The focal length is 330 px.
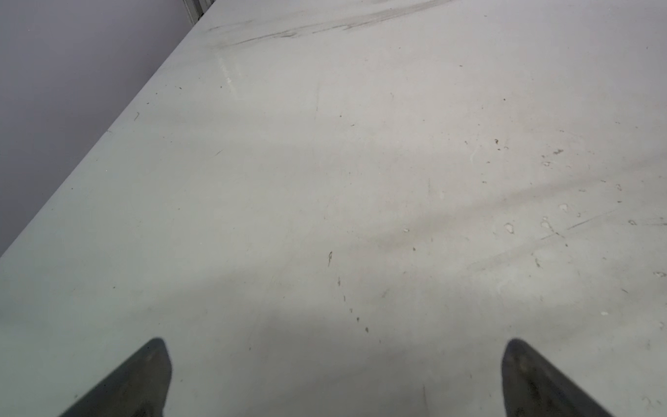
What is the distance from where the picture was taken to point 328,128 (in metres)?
0.238

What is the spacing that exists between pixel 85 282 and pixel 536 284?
9.43 inches

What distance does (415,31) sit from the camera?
29.6 centimetres

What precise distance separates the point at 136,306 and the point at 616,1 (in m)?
0.445

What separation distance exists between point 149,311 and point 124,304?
1.6 centimetres

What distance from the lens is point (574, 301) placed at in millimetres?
155

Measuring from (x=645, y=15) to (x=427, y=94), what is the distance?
0.214 meters

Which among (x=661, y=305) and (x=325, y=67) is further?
(x=325, y=67)

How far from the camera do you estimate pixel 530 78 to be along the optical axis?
241mm

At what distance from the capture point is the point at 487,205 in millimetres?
188

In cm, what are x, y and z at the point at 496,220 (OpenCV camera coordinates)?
(9.0, 0.5, 18.2)

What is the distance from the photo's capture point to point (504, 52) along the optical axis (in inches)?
10.38

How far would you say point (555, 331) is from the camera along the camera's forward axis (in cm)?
15.0

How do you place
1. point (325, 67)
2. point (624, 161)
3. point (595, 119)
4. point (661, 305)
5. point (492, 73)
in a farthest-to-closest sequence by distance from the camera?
point (325, 67) > point (492, 73) > point (595, 119) > point (624, 161) > point (661, 305)

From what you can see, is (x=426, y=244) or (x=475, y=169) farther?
(x=475, y=169)

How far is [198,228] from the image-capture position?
205 millimetres

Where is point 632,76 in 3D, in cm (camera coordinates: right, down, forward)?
(21.8, -9.0, 22.9)

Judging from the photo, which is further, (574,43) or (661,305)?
(574,43)

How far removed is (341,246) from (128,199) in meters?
0.148

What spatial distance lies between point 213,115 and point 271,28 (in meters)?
0.131

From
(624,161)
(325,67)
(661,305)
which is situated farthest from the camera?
(325,67)

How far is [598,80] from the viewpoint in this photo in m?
0.232

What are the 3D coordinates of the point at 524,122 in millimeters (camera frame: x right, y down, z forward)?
(130, -55, 218)
